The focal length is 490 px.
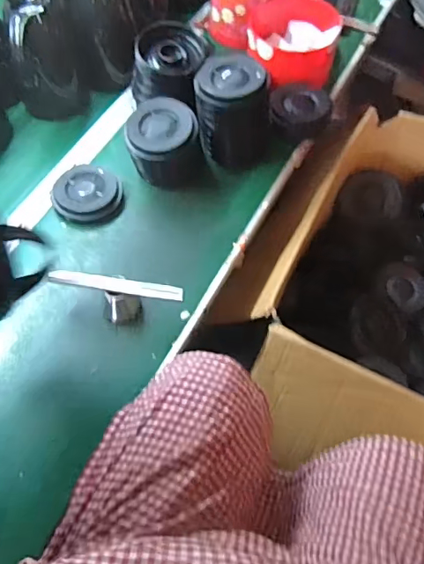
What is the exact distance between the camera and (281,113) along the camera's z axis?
91.6 centimetres

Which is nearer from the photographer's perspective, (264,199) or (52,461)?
(52,461)

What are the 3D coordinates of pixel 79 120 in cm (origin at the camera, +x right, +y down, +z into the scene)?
(-27.1, -32.8, 101.1)

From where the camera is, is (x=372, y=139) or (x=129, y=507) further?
(x=372, y=139)

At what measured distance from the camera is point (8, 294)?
58.3 centimetres

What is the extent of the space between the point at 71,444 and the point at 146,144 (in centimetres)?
49.6

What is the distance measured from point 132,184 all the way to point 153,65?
0.214 meters

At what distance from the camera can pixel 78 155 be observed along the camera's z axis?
939 mm

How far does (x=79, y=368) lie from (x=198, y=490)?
11.07 inches

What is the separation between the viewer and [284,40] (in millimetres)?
1078

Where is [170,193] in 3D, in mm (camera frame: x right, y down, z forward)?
(-76, -161, 902)

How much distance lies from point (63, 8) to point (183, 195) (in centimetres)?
39.9

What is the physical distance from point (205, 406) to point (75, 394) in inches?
8.94

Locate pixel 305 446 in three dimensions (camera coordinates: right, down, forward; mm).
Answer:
(148, 262, 778)

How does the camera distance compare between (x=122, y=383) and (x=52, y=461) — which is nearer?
(x=52, y=461)

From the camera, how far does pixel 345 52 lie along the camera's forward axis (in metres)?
1.120

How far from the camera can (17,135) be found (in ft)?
3.109

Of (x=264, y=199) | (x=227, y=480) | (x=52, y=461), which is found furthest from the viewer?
(x=264, y=199)

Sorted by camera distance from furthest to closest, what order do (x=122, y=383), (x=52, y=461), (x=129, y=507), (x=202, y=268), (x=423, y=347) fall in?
(x=423, y=347) → (x=202, y=268) → (x=122, y=383) → (x=52, y=461) → (x=129, y=507)

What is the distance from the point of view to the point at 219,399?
570mm

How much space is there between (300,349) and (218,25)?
738 mm

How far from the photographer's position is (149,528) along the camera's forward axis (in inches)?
18.89

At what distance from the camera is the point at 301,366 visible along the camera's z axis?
769 mm
